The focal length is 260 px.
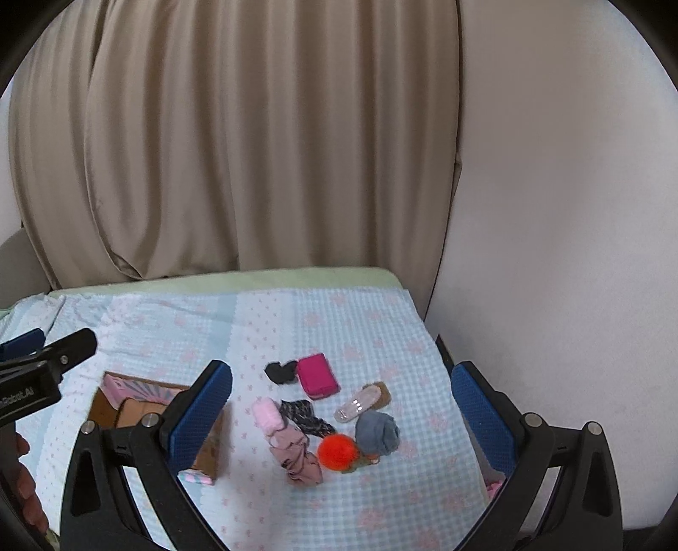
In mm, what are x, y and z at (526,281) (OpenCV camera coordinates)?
(413, -18, 468)

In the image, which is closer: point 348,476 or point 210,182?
point 348,476

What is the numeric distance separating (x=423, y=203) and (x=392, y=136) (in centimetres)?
24.8

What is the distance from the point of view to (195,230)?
824 mm

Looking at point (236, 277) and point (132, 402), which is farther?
point (236, 277)

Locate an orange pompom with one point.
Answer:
[338, 452]

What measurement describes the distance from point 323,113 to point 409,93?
0.277 metres

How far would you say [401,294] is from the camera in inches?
32.23

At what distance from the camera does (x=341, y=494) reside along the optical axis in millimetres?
360

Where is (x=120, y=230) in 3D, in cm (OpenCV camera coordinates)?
(-83.1, -22.1, 70.2)

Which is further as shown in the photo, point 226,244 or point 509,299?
point 226,244

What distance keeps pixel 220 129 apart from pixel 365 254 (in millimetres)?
711

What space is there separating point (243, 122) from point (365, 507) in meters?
1.017

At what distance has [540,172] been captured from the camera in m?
0.374

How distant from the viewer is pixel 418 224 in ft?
2.771

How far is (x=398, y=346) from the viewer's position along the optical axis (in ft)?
2.130

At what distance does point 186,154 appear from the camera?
2.167 feet

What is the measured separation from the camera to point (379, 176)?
0.847 meters
